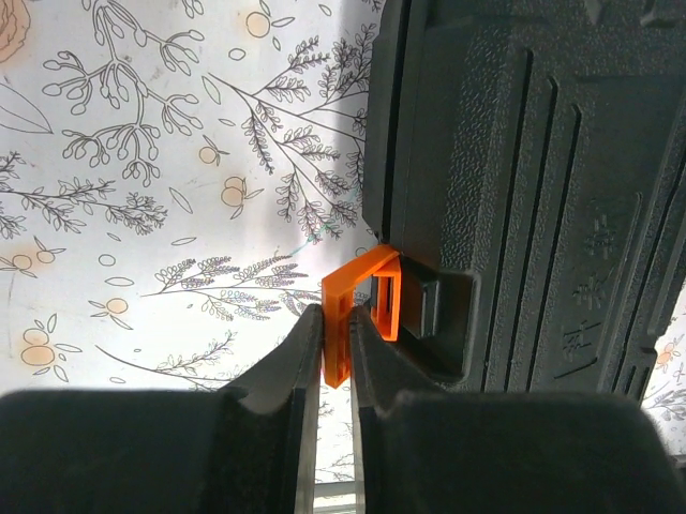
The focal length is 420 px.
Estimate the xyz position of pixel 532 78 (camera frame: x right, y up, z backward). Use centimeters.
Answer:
(5.7, 5.7, -12.7)

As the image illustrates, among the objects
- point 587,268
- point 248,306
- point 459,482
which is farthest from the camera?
point 248,306

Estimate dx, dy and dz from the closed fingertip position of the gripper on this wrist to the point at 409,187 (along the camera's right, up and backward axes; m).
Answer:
(0.027, 0.046, -0.002)

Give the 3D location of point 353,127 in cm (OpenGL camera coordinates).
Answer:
(0.3, 6.1, -18.7)

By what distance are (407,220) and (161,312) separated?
0.124 meters

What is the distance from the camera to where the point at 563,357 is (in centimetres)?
18.2

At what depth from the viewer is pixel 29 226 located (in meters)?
0.166

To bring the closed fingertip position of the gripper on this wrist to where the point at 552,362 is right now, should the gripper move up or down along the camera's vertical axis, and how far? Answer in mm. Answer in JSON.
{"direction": "down", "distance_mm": 25}

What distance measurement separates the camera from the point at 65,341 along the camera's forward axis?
0.619ft

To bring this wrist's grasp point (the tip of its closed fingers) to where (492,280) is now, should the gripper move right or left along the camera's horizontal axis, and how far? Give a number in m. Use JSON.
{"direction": "right", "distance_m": 0.058}

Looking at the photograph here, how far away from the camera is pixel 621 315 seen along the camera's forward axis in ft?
0.604

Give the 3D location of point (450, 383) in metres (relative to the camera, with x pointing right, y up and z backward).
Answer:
(0.042, -0.048, -0.165)

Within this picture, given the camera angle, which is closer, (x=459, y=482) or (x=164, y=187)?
(x=459, y=482)

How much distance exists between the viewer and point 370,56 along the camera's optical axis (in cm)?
17.7

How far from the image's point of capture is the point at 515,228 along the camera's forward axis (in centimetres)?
14.8

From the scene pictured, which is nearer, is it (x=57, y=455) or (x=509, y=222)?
(x=57, y=455)

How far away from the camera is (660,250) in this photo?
0.177 metres

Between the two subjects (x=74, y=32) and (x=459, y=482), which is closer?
(x=459, y=482)

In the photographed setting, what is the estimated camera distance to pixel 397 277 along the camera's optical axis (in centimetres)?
16.0

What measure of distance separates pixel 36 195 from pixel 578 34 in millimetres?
201

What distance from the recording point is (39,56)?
0.478ft

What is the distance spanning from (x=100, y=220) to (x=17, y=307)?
54 millimetres

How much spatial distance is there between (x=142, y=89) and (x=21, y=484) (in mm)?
162

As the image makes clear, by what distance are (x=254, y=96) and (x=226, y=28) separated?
0.026m

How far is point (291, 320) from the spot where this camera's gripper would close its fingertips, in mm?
74

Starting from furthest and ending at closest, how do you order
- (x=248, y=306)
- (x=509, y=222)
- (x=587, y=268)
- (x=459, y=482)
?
(x=248, y=306) > (x=587, y=268) > (x=509, y=222) > (x=459, y=482)

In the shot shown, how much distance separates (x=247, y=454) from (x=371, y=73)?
164mm
